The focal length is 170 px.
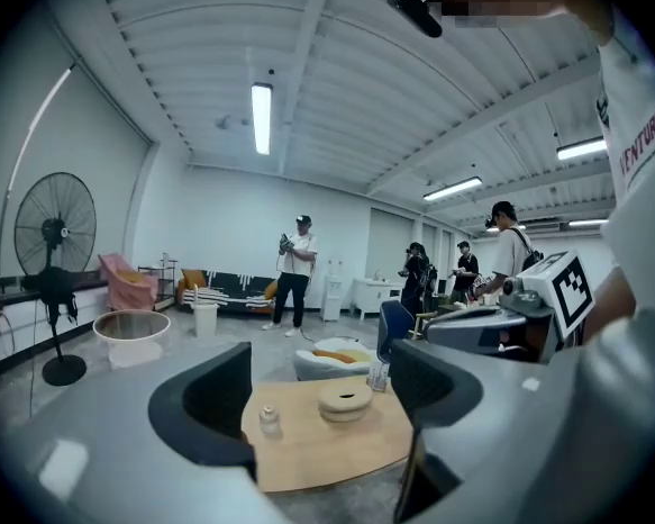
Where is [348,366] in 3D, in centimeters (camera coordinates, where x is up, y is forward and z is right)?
(-70.8, 104.1, 14.6)

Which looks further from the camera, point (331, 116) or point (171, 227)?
point (171, 227)

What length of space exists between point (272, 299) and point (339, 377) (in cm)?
190.6

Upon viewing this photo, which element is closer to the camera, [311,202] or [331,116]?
[331,116]

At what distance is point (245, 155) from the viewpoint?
9.009 ft

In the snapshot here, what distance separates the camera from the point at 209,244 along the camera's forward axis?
2.86 metres

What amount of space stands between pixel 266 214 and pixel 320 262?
58.95 inches

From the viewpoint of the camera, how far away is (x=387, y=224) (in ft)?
13.92

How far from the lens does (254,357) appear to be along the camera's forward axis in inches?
61.96

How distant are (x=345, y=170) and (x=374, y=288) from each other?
2.49 m

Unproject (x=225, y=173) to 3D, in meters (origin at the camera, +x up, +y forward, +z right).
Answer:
(1.803, 2.906, -2.083)

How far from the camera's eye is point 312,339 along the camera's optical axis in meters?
2.25

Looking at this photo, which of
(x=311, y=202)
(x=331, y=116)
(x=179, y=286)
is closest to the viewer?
(x=331, y=116)

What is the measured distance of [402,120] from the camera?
1.65 m

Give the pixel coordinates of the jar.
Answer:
(267,418)

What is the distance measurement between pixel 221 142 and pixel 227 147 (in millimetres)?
184

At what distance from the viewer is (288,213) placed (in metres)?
3.36

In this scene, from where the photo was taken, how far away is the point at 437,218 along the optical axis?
178.59 inches
